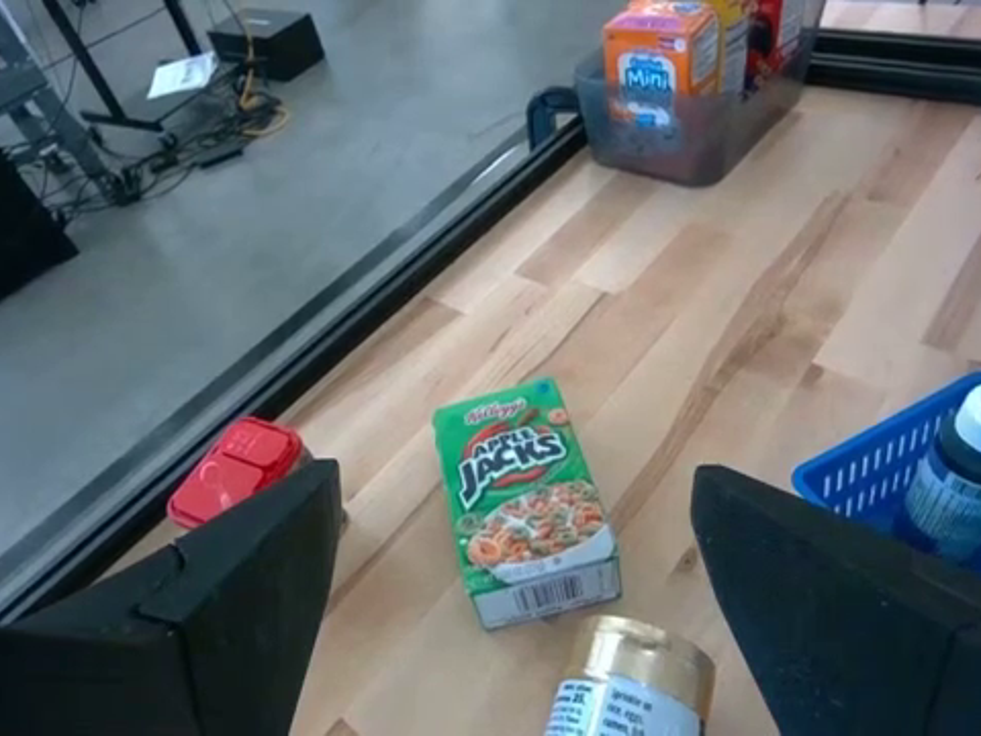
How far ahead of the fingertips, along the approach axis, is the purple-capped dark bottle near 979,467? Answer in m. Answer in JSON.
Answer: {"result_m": 0.131}
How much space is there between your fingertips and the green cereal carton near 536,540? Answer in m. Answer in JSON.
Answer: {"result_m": 0.222}
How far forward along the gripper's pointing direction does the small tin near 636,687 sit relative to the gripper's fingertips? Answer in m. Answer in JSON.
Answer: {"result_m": 0.100}
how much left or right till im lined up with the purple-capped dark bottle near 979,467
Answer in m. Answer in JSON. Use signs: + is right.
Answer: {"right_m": 0.193}
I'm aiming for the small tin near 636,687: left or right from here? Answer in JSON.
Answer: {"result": "right"}
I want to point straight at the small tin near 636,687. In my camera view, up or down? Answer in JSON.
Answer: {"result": "down"}
